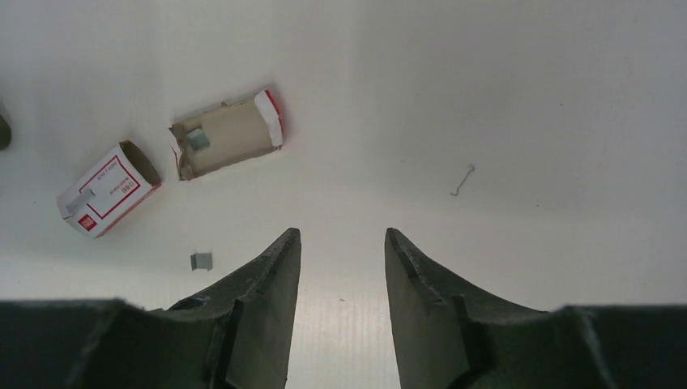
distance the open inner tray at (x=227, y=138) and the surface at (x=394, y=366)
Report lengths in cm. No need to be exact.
18 cm
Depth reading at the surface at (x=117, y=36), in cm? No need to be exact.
24 cm
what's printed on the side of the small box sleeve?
red rectangular outline with red text
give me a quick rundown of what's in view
A pale, mostly bare surface with a small cardboard box pulled apart into its sleeve and tray, both on the left. A small grey piece sits below them, and a thin bent bit of wire lies off to the right. Two dark gripper fingers reach in from the bottom edge.
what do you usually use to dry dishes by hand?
a dish towel
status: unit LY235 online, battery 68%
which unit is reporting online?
LY235
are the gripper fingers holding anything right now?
No, there's nothing between the fingers.
